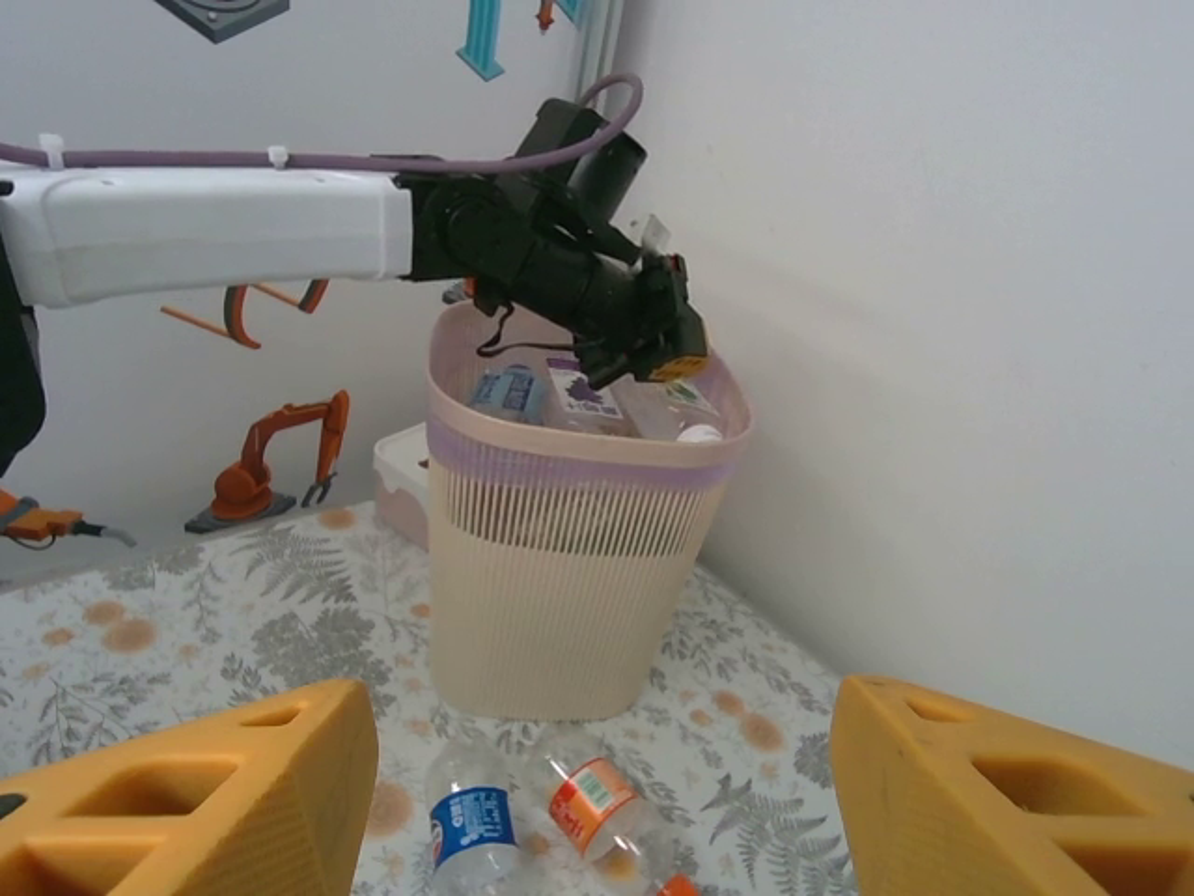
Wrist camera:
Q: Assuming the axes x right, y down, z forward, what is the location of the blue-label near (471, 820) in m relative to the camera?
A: [-0.086, 0.251, 0.491]
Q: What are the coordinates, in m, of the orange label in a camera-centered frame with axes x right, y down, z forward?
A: [-0.003, 0.249, 0.526]
